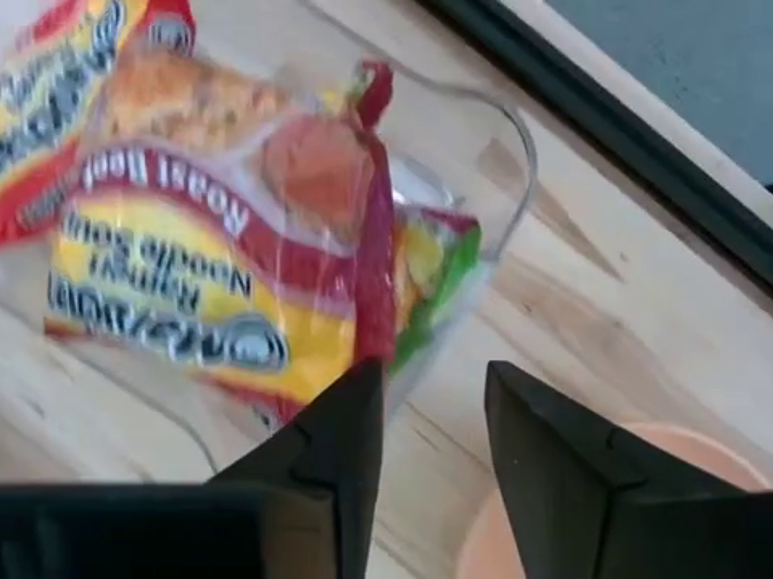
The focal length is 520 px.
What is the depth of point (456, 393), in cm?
28.9
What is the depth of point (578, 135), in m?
0.289
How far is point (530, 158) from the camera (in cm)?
29.0
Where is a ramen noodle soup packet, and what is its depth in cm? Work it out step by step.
Location: (221, 250)
Opposite edges: (68, 178), (392, 295)
Size in the image = √((392 − 68)² + (295 − 178)²) = 344 px
True size ≈ 11.3 cm
Depth = focal length × true size / size in the image = 520 × 11.3 / 344 = 17.1 cm
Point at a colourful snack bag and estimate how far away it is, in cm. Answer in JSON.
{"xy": [18, 150], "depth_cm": 20.4}
